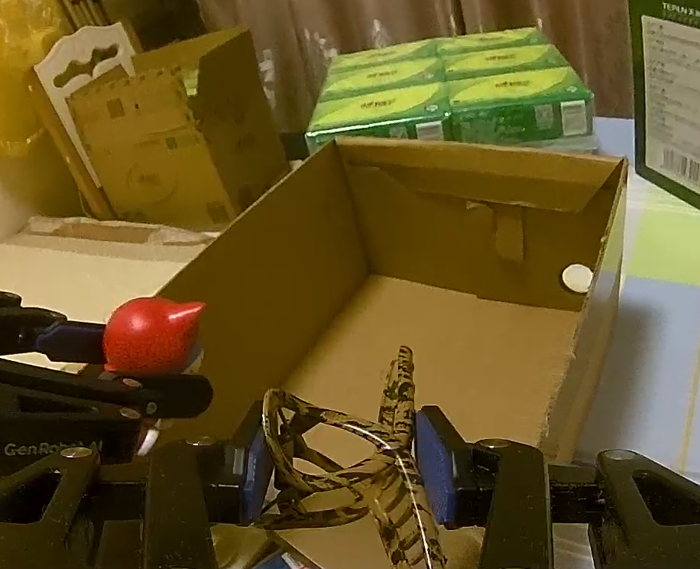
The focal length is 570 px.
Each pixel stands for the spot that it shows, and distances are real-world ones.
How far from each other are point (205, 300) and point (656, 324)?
307 millimetres

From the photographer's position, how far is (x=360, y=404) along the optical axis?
1.233 ft

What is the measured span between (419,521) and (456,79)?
1.628ft

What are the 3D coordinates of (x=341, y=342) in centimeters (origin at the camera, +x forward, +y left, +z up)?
(42.8, 0.7, -4.3)

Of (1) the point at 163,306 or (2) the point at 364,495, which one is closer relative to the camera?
(2) the point at 364,495

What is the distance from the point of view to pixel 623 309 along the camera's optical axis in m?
0.386

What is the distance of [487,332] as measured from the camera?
1.312 feet

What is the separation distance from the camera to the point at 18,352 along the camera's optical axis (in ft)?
0.724

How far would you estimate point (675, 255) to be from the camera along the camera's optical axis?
41.3cm

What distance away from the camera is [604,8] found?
1204 millimetres

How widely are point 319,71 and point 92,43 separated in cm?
70.7

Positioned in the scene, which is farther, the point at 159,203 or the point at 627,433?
the point at 159,203

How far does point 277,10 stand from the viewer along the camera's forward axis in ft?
5.315

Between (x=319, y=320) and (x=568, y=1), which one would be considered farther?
(x=568, y=1)

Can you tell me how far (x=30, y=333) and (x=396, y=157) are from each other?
0.262 meters

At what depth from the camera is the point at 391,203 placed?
1.375 feet

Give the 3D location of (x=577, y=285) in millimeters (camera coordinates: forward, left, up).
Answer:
(380, -160, -1)

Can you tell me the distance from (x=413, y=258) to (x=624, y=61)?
1175 mm

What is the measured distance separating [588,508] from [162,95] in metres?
1.161

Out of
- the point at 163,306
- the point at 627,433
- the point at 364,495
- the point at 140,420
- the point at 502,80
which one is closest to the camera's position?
the point at 364,495

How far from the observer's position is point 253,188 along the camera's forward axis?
4.201 feet

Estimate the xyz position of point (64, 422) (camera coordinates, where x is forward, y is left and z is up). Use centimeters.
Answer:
(14.7, 8.2, -4.0)

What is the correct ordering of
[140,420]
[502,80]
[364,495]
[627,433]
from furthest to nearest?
1. [502,80]
2. [627,433]
3. [140,420]
4. [364,495]
